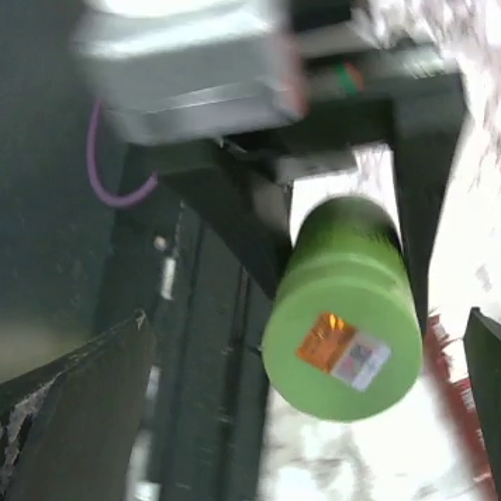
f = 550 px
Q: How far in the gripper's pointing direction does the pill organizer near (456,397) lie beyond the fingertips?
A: Roughly 4.1 inches
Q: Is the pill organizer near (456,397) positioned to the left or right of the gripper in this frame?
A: Right
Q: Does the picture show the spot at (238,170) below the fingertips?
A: No
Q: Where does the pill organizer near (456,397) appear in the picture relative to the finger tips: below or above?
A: Below
